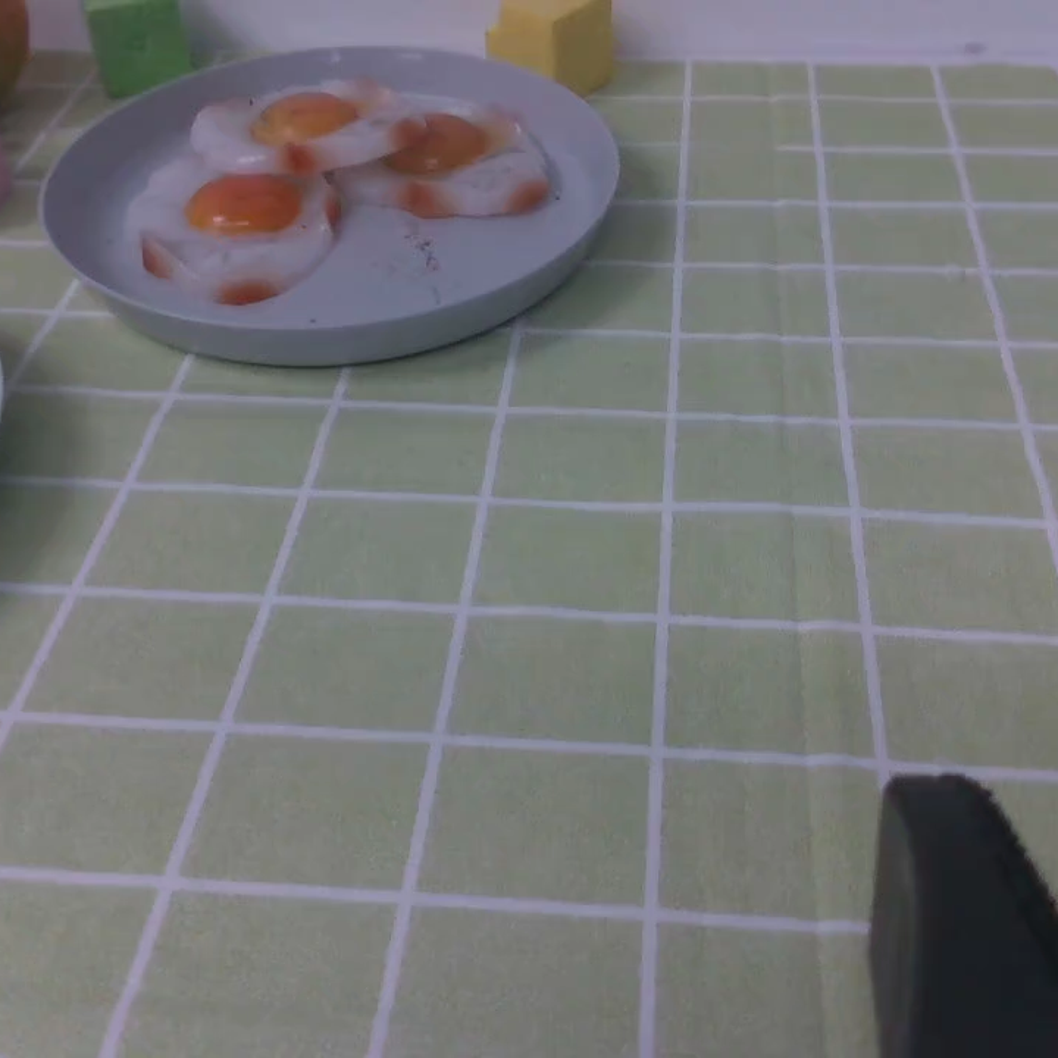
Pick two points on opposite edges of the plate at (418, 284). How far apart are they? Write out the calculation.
Physical size ≈ 18.2 cm
Edges: (47, 234), (617, 179)
Size in pixels = √((617 - 47)² + (234 - 179)²) = 573 px
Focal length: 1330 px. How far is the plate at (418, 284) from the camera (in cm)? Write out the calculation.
Distance from the camera = focal length × physical size / size in pixels = 1330 × 18.2 / 573 = 42.2 cm
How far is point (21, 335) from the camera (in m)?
0.407
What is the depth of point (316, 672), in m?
0.306
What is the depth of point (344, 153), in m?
0.451
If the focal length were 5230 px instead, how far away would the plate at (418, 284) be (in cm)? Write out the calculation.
Distance from the camera = focal length × physical size / size in pixels = 5230 × 18.2 / 573 = 166.1 cm
